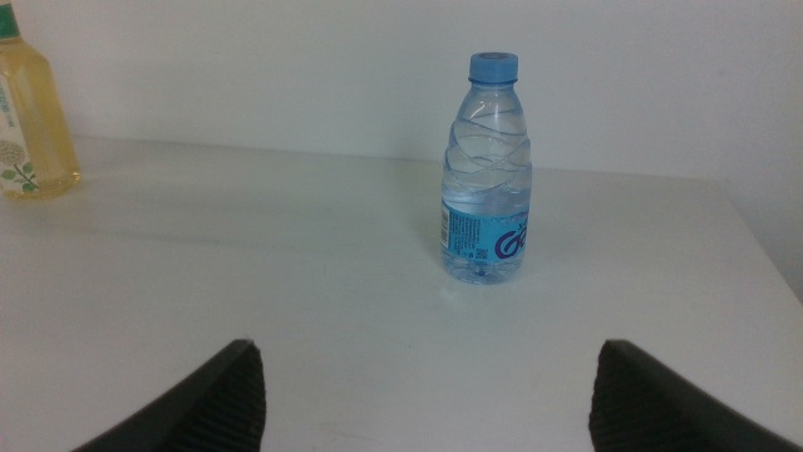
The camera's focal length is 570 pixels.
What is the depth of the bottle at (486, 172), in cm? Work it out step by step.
True span ≈ 16.5 cm
Endpoints: (486, 53), (486, 283)
Apparent span = 283 − 53 = 230 px
Distance = focal length × true span ÷ apparent span = 570 × 16.5 ÷ 230 = 40.9 cm
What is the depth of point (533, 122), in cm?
60.7
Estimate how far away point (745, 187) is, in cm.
59.8
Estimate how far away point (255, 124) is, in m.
0.669
